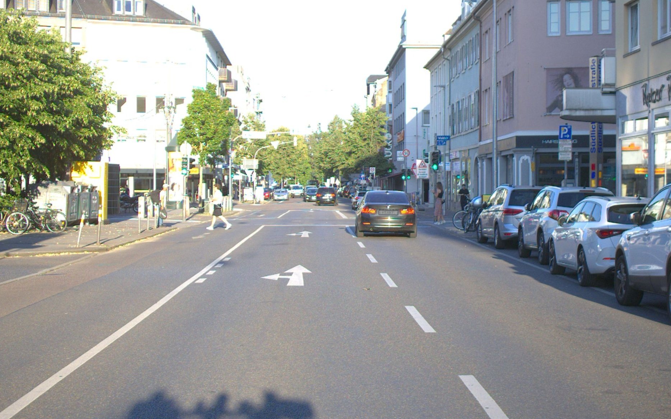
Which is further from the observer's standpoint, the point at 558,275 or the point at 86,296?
the point at 558,275

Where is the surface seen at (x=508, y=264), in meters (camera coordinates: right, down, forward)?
(3.52, 1.10, 25.02)

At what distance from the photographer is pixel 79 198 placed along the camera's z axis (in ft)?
140

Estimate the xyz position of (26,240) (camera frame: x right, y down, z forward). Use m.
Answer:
(-8.47, 0.85, 33.68)

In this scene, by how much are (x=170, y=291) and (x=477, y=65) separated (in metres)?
58.4

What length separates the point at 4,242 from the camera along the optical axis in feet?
106

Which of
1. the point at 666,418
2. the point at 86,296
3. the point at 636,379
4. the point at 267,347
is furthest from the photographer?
the point at 86,296

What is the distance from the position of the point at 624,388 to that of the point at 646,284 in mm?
6476

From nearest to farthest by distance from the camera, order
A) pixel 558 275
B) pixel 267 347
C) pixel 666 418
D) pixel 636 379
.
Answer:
pixel 666 418
pixel 636 379
pixel 267 347
pixel 558 275

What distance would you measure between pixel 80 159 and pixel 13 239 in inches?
496

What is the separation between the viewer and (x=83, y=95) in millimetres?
44592

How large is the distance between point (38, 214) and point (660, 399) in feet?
101

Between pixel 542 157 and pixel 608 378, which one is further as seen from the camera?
pixel 542 157

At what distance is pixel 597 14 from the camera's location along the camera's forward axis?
57472 millimetres

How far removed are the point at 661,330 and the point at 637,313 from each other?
1.95 m

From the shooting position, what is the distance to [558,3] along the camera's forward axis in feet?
181

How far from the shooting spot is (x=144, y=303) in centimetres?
1641

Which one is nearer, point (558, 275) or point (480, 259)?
point (558, 275)

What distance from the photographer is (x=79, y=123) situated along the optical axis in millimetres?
42467

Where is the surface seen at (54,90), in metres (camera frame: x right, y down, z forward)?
(-9.12, -3.86, 39.89)

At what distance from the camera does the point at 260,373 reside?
32.8 feet

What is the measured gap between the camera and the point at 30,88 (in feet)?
127

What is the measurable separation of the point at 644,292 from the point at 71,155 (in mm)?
34465
